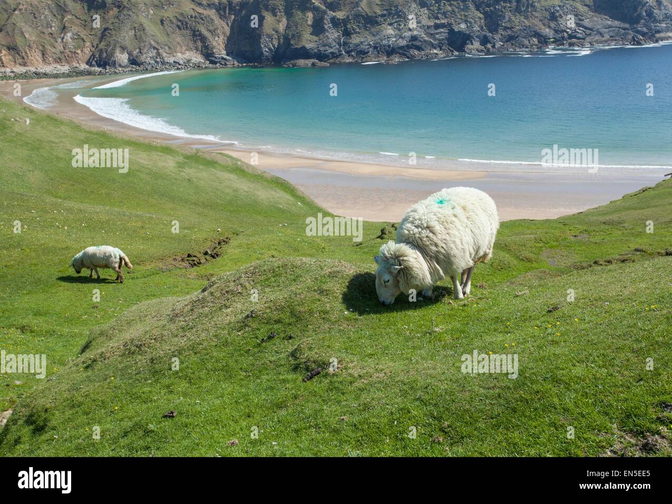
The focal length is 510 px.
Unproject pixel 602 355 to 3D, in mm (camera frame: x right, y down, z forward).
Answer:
(6388, 2480, 12195)

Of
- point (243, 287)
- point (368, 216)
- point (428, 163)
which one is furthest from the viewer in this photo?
point (428, 163)

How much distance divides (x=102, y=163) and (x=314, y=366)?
139ft

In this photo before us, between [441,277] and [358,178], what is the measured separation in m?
53.6

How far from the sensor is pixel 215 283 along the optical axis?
21.2 metres

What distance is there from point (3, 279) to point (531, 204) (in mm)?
50760

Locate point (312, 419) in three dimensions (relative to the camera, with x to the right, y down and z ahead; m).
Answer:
(-0.59, 4.15, 12.58)

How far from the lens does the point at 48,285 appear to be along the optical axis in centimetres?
2877

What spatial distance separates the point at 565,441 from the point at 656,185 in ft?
158

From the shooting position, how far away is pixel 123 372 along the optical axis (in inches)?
678

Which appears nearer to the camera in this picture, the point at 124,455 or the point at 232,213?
the point at 124,455

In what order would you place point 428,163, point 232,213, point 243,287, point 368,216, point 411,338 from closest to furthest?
point 411,338 < point 243,287 < point 232,213 < point 368,216 < point 428,163

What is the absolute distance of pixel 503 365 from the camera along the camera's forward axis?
1269cm

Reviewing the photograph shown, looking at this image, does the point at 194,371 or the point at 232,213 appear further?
the point at 232,213

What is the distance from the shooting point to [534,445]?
10.2 meters

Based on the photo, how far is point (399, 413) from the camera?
12.0m

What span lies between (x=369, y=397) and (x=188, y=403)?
5383 mm

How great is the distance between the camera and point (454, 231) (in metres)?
17.4

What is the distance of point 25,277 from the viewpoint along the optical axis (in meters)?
29.3

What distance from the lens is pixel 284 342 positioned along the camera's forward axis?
16.4 m

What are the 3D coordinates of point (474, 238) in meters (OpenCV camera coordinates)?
(4.93, -0.48, 18.17)
